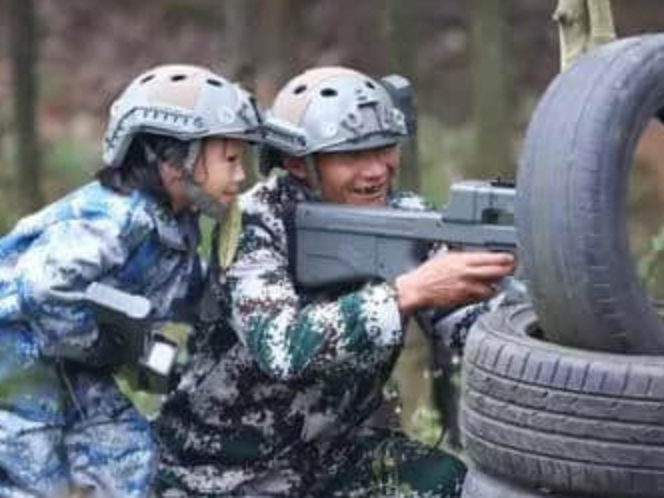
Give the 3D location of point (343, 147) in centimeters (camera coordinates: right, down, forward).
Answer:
(3, -25, 1017)

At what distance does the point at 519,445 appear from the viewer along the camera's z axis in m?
8.53

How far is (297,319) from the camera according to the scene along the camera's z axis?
31.7 feet

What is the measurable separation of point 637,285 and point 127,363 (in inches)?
79.7

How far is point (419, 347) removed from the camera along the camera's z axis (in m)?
15.6

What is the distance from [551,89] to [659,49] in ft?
0.80

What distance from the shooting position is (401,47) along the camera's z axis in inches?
639

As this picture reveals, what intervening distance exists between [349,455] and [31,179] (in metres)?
9.07

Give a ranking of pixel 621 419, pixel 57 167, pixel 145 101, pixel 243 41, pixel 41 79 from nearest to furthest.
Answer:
pixel 621 419 < pixel 145 101 < pixel 243 41 < pixel 57 167 < pixel 41 79

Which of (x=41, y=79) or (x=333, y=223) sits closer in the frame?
(x=333, y=223)

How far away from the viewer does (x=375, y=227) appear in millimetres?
9919

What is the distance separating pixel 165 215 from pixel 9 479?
80 centimetres

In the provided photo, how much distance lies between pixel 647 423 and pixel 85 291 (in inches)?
80.6

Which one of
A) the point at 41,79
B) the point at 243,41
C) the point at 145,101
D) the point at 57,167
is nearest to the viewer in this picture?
the point at 145,101

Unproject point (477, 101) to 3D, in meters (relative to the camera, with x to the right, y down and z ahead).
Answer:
(0.74, -0.75, 20.72)

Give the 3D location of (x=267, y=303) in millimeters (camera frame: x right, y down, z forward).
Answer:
(-155, 129, 9767)

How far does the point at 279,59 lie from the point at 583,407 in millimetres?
18129

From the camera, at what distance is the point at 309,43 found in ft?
102

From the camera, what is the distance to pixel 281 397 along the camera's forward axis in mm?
10371

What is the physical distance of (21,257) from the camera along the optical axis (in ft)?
33.7

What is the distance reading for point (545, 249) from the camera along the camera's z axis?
838cm

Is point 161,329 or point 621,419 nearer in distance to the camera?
point 621,419

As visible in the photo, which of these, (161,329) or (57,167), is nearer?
(161,329)
